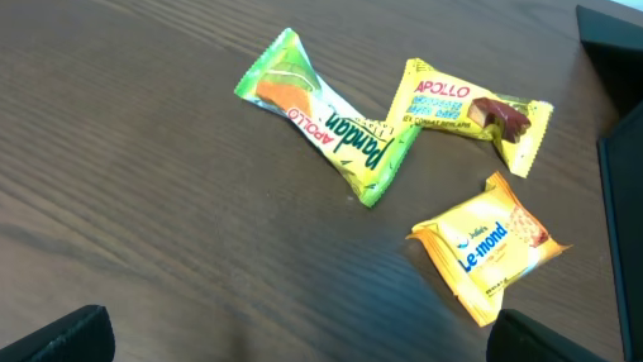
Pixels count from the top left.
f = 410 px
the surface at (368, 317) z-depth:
21.2 cm
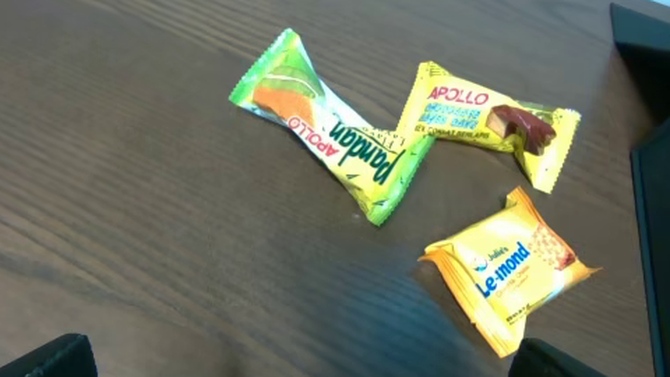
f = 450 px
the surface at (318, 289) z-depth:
22.2 cm
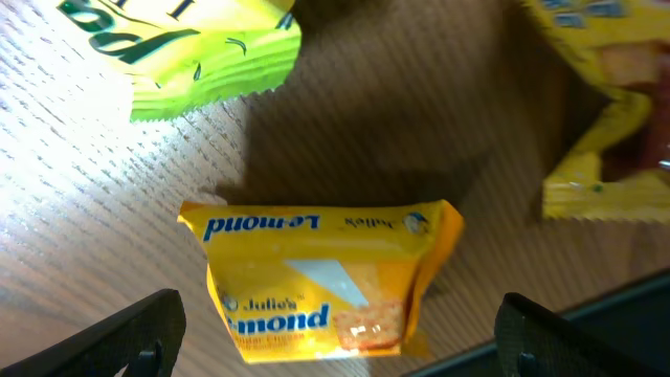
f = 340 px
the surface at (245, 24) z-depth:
4.9 cm
